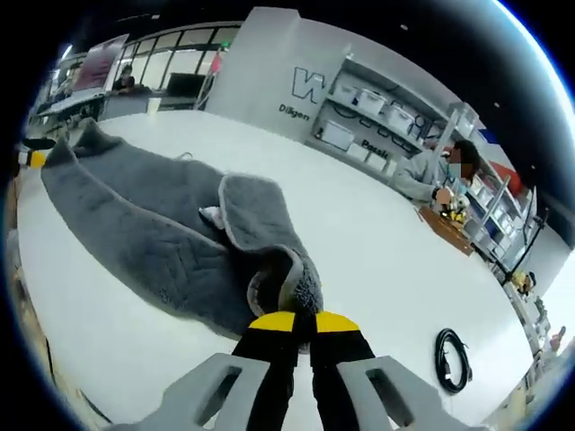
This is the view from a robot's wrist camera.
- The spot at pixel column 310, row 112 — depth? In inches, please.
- 93.1 in
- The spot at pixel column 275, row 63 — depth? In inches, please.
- 79.3 in
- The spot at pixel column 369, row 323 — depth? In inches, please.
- 7.3 in
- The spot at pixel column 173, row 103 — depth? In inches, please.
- 70.6 in
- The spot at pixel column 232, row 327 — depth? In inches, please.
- 5.2 in
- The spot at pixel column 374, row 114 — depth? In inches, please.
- 67.7 in
